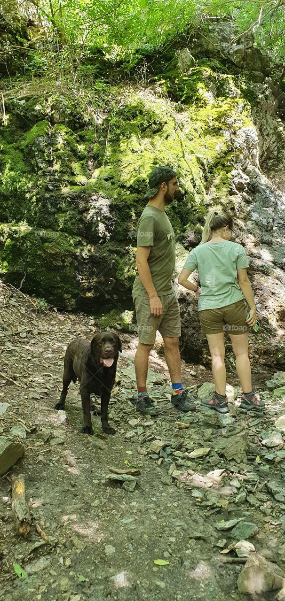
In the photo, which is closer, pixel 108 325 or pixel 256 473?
pixel 256 473

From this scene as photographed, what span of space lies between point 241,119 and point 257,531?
8.03m

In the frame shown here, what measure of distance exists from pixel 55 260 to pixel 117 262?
42.2 inches

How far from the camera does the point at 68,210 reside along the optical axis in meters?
6.73

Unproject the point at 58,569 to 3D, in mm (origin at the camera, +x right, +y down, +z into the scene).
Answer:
(-461, 1478, 2117)

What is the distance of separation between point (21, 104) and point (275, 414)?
688 cm

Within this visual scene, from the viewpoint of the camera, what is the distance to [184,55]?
8.38 m

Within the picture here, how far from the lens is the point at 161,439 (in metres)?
3.71

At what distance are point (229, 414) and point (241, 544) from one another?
181 centimetres

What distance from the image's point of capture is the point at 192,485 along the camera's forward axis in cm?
300

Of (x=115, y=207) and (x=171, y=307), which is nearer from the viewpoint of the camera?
(x=171, y=307)

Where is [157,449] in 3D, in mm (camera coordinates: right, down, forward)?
(134, 1351, 3502)

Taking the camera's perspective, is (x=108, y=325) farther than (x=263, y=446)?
Yes

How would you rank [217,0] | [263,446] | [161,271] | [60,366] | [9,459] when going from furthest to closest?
[217,0] → [60,366] → [161,271] → [263,446] → [9,459]

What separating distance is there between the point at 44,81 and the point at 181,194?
3538 mm

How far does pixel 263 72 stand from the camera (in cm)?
925

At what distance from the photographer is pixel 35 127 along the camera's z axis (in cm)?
718

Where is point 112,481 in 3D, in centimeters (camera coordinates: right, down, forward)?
(-23, 141, 300)

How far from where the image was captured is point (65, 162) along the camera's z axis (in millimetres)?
6902

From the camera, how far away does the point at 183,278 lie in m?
4.22

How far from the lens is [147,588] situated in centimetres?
202

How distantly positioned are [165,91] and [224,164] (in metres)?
2.05

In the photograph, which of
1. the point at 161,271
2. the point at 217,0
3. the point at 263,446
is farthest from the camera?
the point at 217,0
